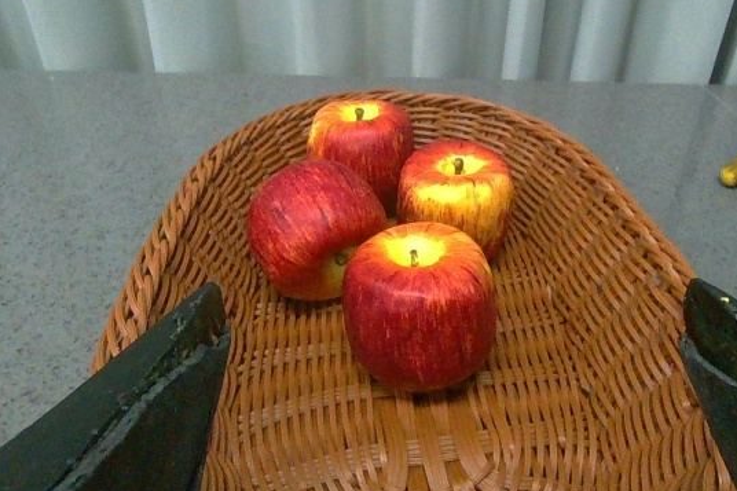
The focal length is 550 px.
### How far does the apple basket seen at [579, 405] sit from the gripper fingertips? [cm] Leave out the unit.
17.7

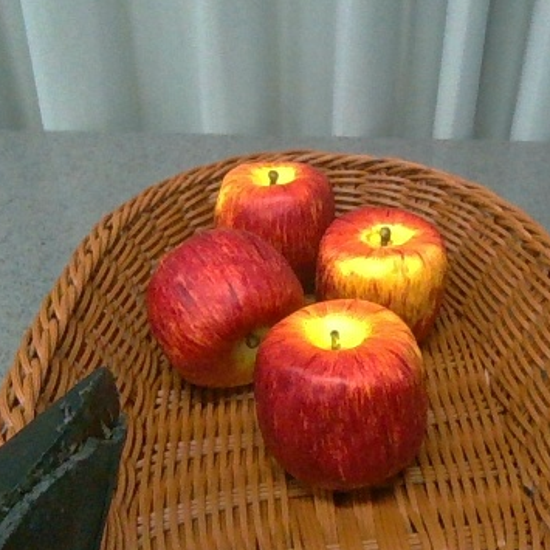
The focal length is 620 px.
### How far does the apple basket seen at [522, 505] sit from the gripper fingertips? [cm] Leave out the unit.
17.7

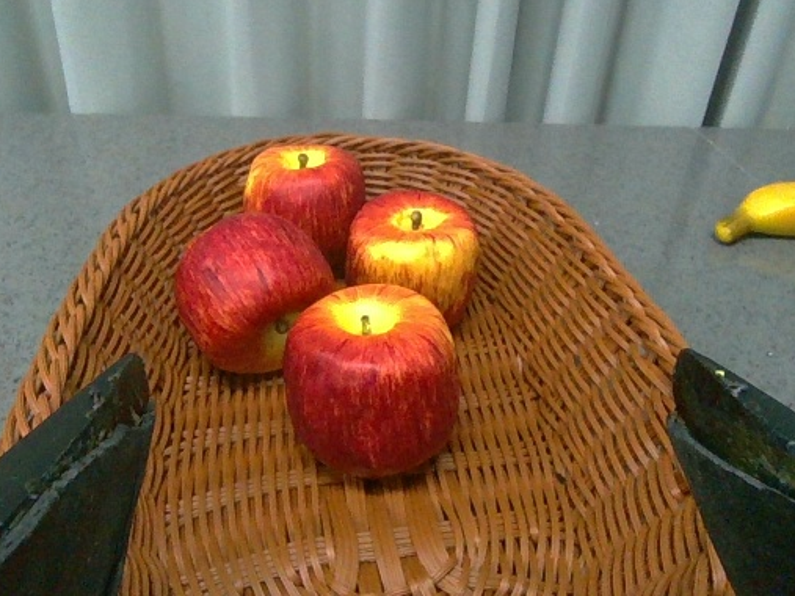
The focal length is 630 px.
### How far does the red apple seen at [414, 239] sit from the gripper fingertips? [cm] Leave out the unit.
18.9

